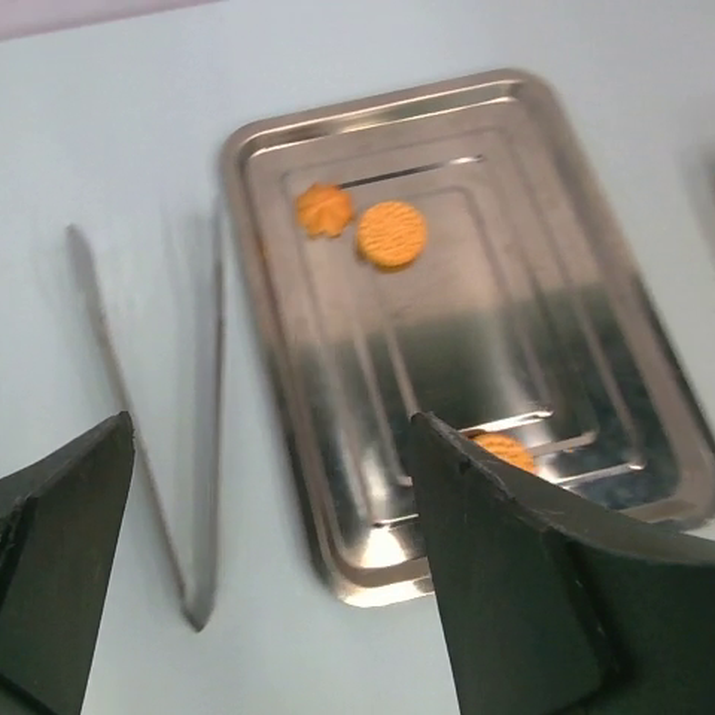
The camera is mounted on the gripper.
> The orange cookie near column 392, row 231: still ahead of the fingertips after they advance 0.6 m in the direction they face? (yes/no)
No
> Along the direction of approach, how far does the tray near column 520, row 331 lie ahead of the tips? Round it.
The tray near column 520, row 331 is 18 cm ahead.
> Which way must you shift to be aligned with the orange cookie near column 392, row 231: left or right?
The orange cookie near column 392, row 231? right.
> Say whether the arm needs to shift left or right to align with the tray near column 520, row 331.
Confirmed: right.
